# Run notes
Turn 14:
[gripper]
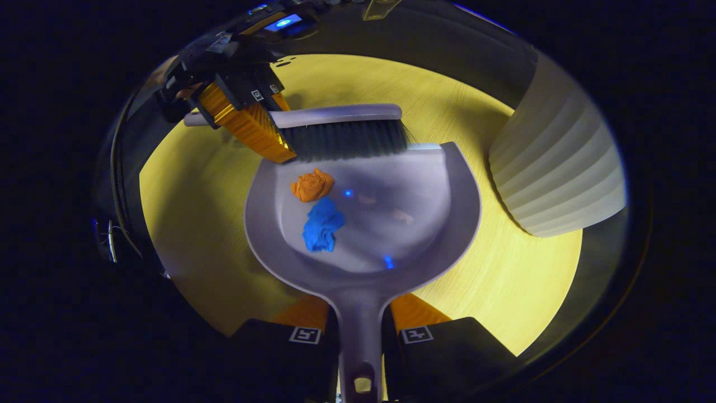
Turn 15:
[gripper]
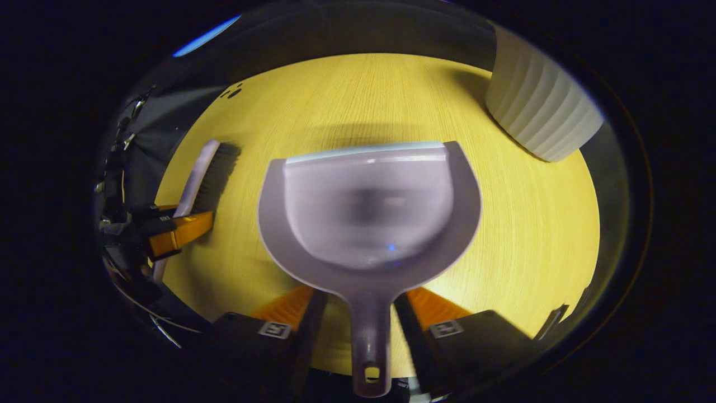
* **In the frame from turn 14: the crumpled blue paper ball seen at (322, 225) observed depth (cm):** 16.1
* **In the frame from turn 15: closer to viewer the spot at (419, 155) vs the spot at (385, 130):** spot at (419, 155)
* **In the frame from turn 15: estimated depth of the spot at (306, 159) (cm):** 17.2
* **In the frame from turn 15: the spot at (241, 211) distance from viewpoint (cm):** 19.0
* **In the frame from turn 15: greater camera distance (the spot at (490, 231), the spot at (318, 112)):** spot at (318, 112)
